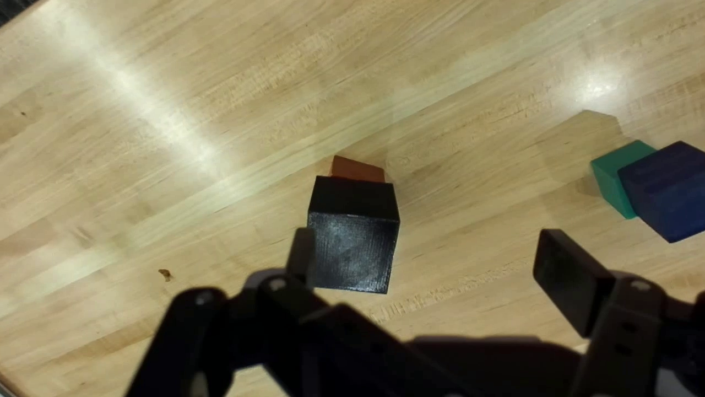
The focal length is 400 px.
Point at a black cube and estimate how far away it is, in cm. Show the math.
Pixel: (353, 248)
Opposite edges: (346, 288), (357, 180)
Size in pixels = √((357 - 346)² + (288 - 180)²) = 109 px
Physical size ≈ 8.8 cm
Depth = focal length · physical size / size in pixels = 400 · 8.8 / 109 = 32.3 cm
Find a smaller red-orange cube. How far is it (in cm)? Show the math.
Pixel: (358, 168)
Opposite edges: (332, 165), (386, 176)
Size in pixels = √((386 - 332)² + (176 - 165)²) = 55 px
Physical size ≈ 5.3 cm
Depth = focal length · physical size / size in pixels = 400 · 5.3 / 55 = 38.5 cm
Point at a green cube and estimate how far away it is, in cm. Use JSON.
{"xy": [611, 173], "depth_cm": 35.3}
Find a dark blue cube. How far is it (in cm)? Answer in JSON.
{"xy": [669, 191], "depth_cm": 29.7}
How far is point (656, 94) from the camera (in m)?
0.358
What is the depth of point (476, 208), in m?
0.410
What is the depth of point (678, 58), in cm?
34.5
